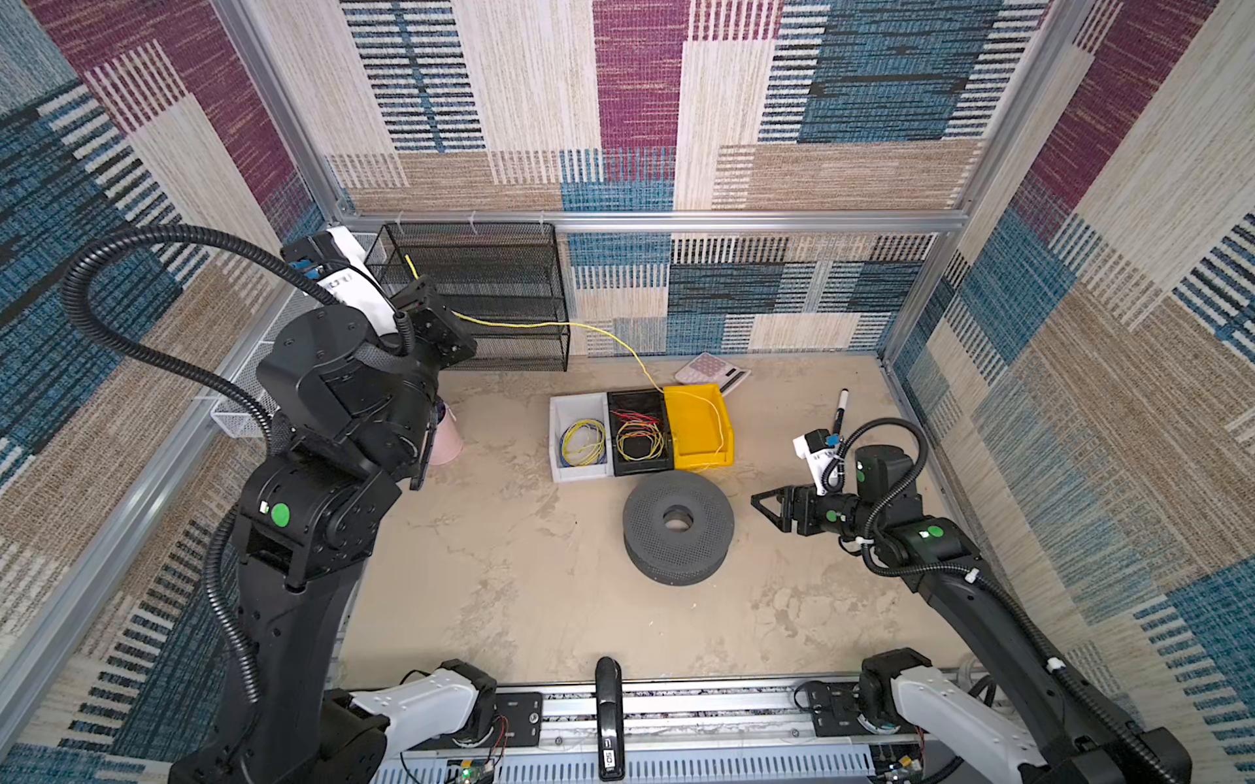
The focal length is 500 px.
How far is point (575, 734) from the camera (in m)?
0.73
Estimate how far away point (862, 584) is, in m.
0.88
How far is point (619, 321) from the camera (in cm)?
119.7
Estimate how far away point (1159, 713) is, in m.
0.64
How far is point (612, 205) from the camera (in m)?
0.97
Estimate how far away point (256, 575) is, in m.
0.33
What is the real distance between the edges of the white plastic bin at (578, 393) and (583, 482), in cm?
19.8
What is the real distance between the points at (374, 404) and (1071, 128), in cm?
103.3
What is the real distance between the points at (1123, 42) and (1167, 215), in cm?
26.3
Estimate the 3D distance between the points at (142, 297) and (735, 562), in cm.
92.0
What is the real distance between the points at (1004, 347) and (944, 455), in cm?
27.8
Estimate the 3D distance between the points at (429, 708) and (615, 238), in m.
0.86
